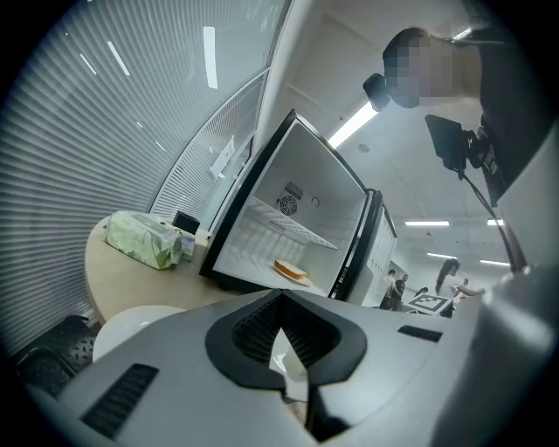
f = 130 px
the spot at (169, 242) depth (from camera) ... 222mm
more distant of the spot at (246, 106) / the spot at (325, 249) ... the spot at (246, 106)
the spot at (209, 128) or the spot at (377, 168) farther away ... the spot at (377, 168)
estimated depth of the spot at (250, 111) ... 1325mm
